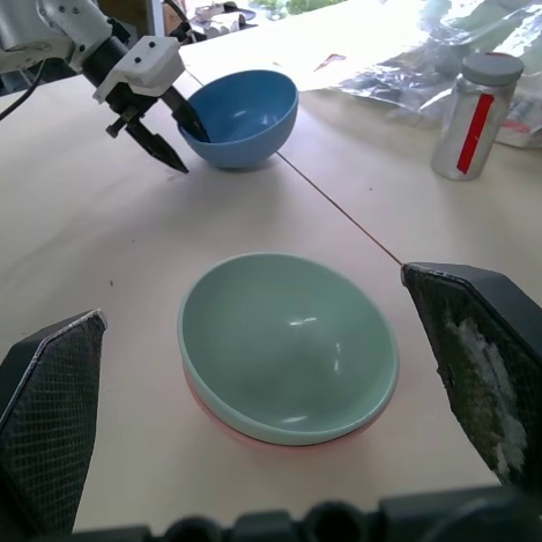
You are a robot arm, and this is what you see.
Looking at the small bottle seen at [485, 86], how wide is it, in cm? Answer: ~4.7 centimeters
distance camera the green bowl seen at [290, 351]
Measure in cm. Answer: ~31.4 centimeters
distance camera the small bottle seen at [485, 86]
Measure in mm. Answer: ~393 millimeters
